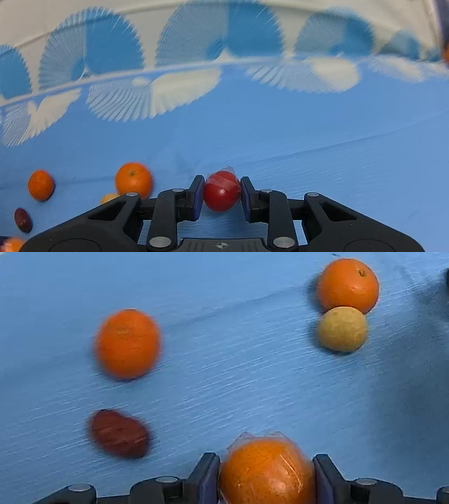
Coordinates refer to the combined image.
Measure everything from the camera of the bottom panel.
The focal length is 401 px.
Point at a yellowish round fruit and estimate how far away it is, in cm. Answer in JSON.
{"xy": [342, 327], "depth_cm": 21.5}
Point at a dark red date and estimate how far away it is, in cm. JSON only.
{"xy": [118, 432], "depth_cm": 17.9}
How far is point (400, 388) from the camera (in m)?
0.21
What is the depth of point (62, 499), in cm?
8.5
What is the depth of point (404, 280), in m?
0.26
